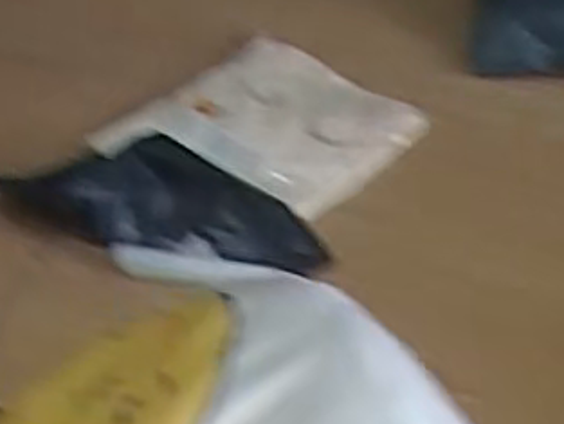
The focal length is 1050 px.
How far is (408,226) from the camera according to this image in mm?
947

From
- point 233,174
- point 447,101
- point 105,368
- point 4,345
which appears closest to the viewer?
point 105,368

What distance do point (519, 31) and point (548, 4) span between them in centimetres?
4.4

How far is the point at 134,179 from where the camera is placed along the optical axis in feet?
3.057

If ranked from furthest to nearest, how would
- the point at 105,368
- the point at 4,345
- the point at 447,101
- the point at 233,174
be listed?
the point at 447,101 → the point at 233,174 → the point at 4,345 → the point at 105,368

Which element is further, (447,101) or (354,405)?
(447,101)

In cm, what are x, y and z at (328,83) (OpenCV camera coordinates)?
(4.8, -13.2, 107.8)

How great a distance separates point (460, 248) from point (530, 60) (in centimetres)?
28.2

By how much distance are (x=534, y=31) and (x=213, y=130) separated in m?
0.364

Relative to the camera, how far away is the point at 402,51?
1.197 m

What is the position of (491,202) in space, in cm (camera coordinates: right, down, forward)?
(19.2, -0.9, 97.4)

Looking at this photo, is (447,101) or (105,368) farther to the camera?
(447,101)

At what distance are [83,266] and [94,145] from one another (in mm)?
158

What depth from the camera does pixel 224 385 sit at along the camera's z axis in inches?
17.33

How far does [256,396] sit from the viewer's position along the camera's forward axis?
17.05 inches

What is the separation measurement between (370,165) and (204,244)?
19.6 centimetres

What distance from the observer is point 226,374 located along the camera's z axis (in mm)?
444

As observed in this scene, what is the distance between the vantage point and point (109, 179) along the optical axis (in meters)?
0.933

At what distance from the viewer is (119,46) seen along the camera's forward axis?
1.183 meters

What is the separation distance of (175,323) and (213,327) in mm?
34

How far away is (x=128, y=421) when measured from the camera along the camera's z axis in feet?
1.473

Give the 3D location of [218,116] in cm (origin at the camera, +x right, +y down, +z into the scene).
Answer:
(-6.4, -9.6, 105.2)

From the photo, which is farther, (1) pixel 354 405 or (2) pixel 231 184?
(2) pixel 231 184
